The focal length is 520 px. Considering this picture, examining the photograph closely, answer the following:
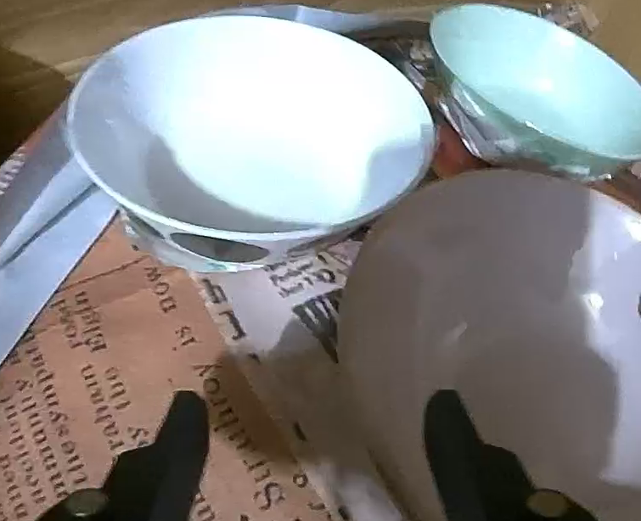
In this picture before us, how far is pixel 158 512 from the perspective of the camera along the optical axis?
0.078 meters

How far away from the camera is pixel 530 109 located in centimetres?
30.5

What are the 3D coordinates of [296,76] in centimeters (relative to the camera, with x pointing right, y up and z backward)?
(-1.1, 8.9, -24.1)

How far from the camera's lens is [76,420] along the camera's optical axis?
16.1cm

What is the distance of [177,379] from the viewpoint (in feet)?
0.577

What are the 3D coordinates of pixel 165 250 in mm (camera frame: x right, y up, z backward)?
(-57, 4, -188)

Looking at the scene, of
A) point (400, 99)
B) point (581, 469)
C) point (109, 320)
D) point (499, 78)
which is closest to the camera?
point (581, 469)

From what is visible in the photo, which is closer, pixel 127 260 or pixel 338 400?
pixel 338 400

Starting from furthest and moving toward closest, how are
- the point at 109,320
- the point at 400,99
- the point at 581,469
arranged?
the point at 400,99 > the point at 109,320 > the point at 581,469

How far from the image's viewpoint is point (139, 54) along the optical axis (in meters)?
0.212

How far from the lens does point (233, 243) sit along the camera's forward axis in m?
0.166

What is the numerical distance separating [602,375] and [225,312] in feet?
0.493

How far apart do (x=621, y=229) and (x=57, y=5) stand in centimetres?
27.0

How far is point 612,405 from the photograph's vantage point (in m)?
0.174

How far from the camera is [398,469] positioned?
0.380 feet

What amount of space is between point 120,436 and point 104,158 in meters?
0.103

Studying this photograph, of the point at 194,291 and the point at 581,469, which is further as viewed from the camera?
the point at 194,291

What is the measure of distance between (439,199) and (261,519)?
4.75 inches

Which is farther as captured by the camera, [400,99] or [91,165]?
[400,99]

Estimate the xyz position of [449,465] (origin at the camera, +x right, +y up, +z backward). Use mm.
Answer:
(25, -39, -92)

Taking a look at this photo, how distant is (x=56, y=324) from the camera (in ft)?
0.587

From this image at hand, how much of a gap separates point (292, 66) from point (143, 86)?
0.072m

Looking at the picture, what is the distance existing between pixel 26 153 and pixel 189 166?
7.6cm
